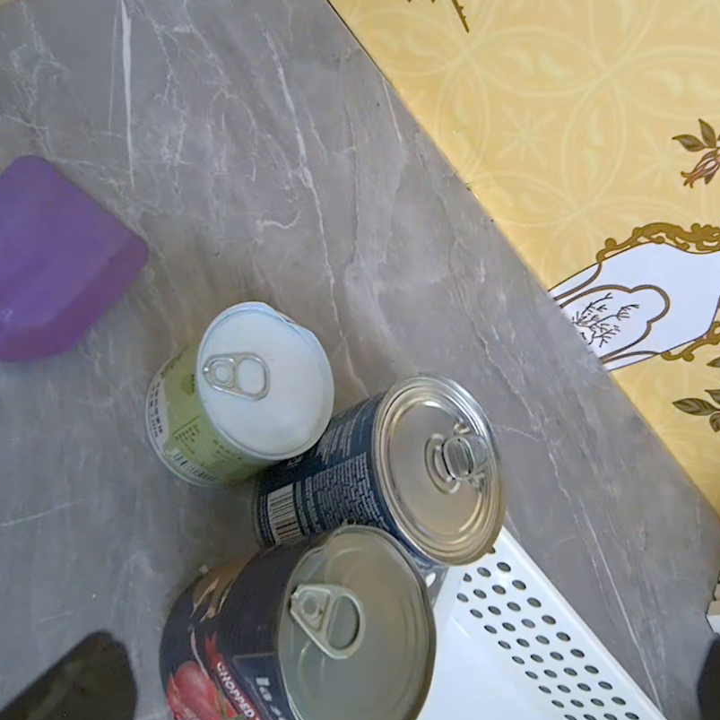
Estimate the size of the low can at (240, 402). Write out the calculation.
Real span ≈ 9.6 cm
Edge pixels: (169, 468), (314, 334)
Apparent span = √((314 − 169)² + (468 − 334)²) = 197 px
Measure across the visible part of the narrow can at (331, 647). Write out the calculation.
Real span ≈ 12.3 cm
Edge pixels: (165, 690), (434, 622)
Apparent span = √((434 − 165)² + (690 − 622)²) = 277 px
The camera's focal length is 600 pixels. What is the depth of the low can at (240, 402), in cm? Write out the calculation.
Depth = focal length × real span ÷ apparent span = 600 × 9.6 ÷ 197 = 29.2 cm
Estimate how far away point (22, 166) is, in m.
0.288
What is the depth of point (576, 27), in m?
0.518
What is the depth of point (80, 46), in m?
0.362
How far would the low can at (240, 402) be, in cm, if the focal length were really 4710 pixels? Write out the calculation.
Depth = focal length × real span ÷ apparent span = 4710 × 9.6 ÷ 197 = 229.5 cm
